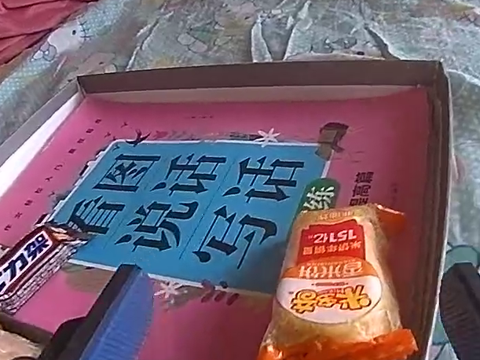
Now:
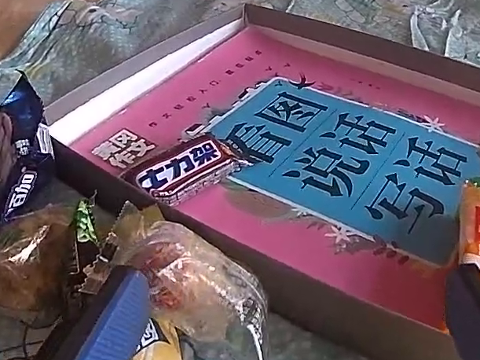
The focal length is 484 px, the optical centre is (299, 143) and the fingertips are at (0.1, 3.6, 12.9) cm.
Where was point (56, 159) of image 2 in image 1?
out of view
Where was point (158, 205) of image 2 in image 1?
out of view
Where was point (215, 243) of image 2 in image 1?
[34, 337]
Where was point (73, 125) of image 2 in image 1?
out of view
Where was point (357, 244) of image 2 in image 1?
[185, 296]
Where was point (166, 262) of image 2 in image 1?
out of view
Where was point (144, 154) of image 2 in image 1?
out of view
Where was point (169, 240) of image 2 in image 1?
out of view
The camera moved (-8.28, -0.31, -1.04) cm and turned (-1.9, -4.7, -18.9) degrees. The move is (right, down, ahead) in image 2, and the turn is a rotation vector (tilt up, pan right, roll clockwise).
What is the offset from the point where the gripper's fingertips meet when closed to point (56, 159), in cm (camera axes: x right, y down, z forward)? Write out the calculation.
In image 1: out of view, so can't triangulate
Depth ≈ 23.7 cm
Right of the camera ≈ -13.1 cm
Down from the camera ≈ 0.8 cm
From the fingertips = (right, down, depth) - fingertips = (-13.1, 0.8, 23.7) - (0.1, 3.6, 12.9) = (-13.2, -2.8, 10.8) cm
Between the fingers? no
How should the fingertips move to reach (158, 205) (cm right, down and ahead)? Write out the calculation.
In image 1: out of view, so can't triangulate
Depth ≈ 20.4 cm
Right of the camera ≈ -6.2 cm
Down from the camera ≈ 2.7 cm
From the fingertips = (right, down, depth) - fingertips = (-6.2, 2.7, 20.4) - (0.1, 3.6, 12.9) = (-6.3, -0.9, 7.5) cm
Between the fingers? no
